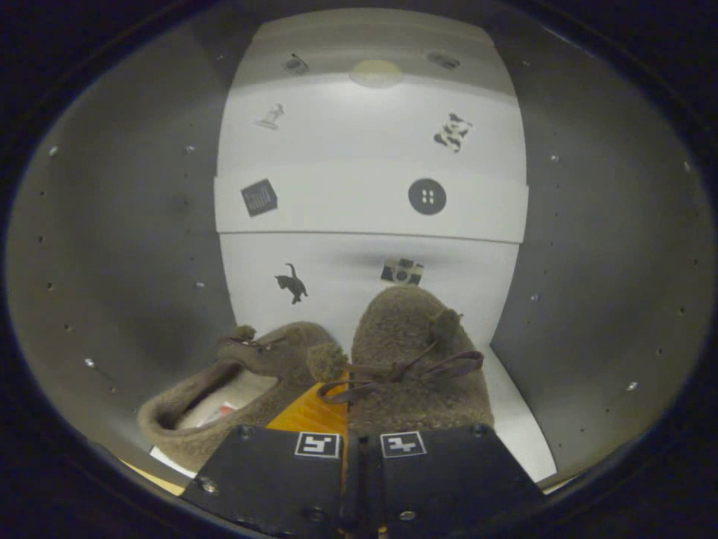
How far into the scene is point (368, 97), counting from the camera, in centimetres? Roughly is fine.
about 19 centimetres
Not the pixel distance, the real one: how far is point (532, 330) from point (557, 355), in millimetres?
about 51 millimetres
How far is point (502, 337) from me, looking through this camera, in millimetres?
about 253 millimetres
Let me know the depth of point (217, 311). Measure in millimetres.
about 246 millimetres
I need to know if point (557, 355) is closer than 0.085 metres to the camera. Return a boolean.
false
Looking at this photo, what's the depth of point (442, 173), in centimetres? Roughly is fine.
about 22 centimetres
